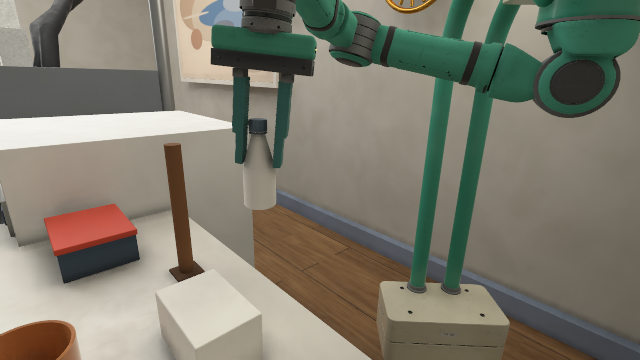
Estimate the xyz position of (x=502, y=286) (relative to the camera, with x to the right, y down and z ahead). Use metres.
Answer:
(1.036, 0.605, 1.841)

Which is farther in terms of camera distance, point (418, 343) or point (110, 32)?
point (110, 32)

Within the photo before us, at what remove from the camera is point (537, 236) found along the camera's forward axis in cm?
166.9

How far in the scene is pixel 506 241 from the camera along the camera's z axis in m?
1.785

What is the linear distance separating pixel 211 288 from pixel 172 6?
4.933 meters

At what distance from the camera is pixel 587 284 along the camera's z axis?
1.552 m

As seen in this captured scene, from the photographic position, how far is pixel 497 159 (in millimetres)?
1738

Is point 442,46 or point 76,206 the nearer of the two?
point 442,46

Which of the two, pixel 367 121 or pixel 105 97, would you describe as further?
pixel 367 121

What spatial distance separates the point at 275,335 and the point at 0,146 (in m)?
0.720

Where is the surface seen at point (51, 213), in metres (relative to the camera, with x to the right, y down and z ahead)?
(-0.622, 0.078, 0.751)

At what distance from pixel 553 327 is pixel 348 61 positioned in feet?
5.779

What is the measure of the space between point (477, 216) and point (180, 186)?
1.749 meters

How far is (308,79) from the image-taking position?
2.688 metres

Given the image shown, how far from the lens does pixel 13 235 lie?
2.521 feet

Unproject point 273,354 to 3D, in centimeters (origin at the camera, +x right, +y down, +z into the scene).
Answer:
(-6.6, 24.9, 46.3)

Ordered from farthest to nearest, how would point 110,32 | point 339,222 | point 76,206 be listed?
point 110,32 > point 339,222 > point 76,206

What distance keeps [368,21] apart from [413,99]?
4.700ft

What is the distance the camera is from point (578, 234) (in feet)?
5.051

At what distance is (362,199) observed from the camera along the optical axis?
250.4 centimetres

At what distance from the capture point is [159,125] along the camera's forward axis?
1027mm

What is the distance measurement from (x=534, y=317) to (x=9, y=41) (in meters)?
3.628

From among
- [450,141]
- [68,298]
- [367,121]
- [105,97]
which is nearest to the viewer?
[68,298]
